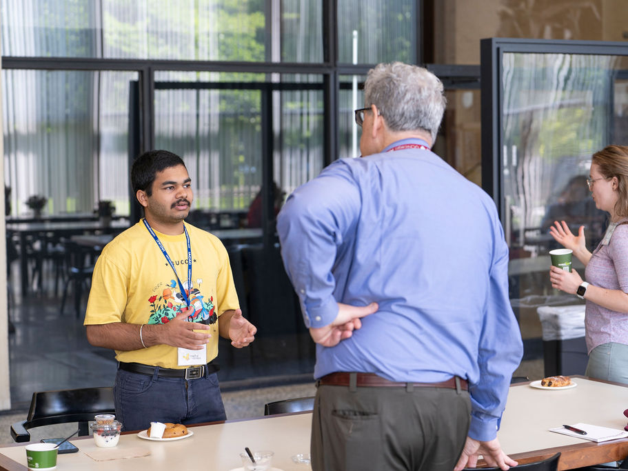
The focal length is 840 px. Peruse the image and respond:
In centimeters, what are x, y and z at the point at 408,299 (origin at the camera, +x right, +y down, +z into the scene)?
(23, 15, 201)

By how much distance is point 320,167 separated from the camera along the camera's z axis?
23.5ft

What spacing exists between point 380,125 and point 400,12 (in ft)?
17.7

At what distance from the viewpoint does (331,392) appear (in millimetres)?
2028

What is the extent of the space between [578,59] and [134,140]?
349cm

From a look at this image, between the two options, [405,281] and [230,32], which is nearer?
[405,281]

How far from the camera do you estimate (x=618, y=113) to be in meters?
6.52

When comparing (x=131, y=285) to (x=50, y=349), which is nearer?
(x=131, y=285)

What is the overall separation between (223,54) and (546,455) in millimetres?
4758

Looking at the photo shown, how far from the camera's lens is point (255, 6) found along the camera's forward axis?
684 cm

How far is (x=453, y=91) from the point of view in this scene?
294 inches

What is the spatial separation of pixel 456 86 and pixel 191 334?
16.3 feet

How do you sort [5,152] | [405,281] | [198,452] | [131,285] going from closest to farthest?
[405,281] < [198,452] < [131,285] < [5,152]

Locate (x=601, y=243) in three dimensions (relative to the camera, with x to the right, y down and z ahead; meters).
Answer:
(1.37, 0.04, 4.02)

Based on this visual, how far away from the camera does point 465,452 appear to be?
2.29 meters

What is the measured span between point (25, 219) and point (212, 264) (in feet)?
11.6

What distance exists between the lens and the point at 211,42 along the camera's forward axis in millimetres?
6685

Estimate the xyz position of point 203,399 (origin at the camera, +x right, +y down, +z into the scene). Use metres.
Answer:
(-0.43, 0.65, 3.31)

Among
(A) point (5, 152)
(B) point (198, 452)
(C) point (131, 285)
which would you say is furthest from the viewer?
(A) point (5, 152)

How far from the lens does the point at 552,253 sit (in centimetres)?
394

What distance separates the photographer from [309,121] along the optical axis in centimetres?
708

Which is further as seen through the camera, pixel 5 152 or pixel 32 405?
pixel 5 152

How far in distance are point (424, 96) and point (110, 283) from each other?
168 centimetres
